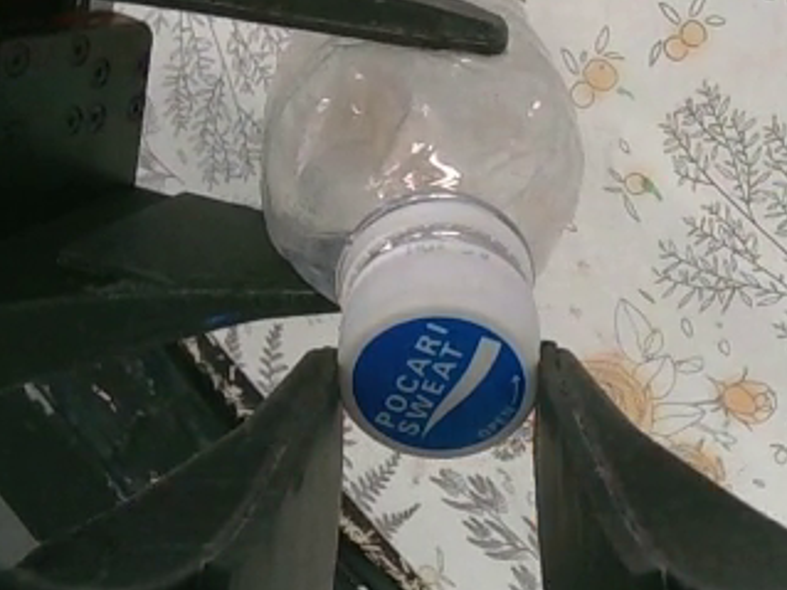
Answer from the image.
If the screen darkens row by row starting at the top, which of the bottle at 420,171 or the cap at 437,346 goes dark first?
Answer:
the bottle
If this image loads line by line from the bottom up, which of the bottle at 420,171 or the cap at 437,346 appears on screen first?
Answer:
the cap
